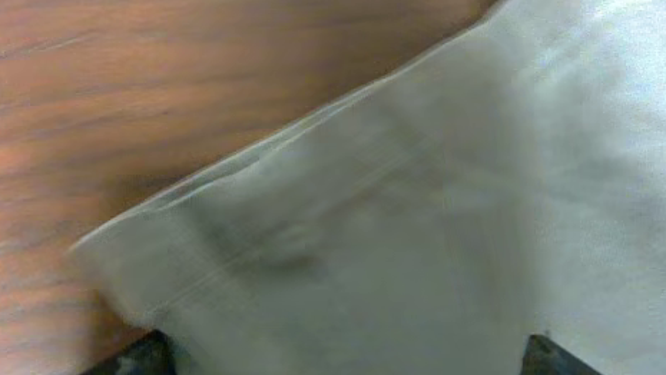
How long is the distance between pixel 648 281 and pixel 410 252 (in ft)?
0.239

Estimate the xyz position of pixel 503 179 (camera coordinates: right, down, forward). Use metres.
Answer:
(0.045, -0.002, 0.120)

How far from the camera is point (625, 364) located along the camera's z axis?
0.407 feet

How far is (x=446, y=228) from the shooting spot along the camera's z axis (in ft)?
0.380

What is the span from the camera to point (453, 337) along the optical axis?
0.113m

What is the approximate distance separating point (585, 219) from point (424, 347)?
58 mm

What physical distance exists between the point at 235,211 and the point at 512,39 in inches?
3.39

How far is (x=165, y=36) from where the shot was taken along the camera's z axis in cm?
10.9

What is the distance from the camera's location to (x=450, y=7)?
4.92 inches

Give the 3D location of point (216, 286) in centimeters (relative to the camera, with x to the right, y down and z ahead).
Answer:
(-2.6, 2.2, 10.3)

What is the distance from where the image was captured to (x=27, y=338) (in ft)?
0.312

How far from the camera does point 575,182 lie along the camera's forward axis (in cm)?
12.5

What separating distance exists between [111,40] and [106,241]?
45 millimetres

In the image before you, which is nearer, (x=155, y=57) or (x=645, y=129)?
(x=155, y=57)

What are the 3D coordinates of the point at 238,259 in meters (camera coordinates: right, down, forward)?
(-0.021, 0.016, 0.105)

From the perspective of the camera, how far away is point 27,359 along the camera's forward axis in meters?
0.094

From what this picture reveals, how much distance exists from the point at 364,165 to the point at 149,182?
0.161ft

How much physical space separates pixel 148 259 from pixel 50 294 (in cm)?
2.0

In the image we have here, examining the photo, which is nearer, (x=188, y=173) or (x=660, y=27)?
(x=188, y=173)

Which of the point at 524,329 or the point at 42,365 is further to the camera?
the point at 524,329

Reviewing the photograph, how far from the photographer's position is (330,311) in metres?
0.108
